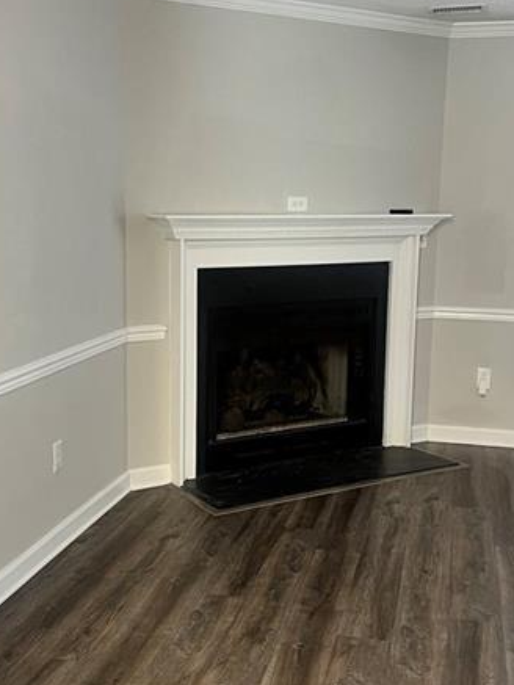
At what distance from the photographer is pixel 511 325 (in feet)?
15.8

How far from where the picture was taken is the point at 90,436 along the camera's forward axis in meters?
3.59

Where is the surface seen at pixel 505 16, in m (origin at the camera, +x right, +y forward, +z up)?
(1.33, 4.37, 1.75)

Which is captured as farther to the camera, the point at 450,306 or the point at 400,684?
the point at 450,306

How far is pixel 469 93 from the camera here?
466cm

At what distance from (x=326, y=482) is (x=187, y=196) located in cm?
159

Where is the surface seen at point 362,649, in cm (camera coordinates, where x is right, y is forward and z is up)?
(34, 266, -99)

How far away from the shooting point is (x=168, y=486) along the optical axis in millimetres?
4081

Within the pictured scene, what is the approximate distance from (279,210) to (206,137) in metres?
0.57

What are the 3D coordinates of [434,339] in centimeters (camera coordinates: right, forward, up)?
(107, 492, 2)

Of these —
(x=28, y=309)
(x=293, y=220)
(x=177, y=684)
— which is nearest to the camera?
(x=177, y=684)

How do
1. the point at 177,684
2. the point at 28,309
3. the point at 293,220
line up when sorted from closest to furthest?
the point at 177,684 < the point at 28,309 < the point at 293,220

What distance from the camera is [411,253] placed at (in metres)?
4.66

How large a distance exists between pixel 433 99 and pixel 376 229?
2.81 feet

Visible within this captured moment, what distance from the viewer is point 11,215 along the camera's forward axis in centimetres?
284

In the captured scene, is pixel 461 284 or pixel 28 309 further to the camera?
pixel 461 284

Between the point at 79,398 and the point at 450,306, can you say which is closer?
the point at 79,398

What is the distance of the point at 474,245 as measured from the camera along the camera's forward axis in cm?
479

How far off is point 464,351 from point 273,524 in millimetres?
1880

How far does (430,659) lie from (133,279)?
2.16 metres

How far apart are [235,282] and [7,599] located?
6.23ft

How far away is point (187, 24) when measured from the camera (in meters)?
3.83

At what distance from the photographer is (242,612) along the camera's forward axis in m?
2.88
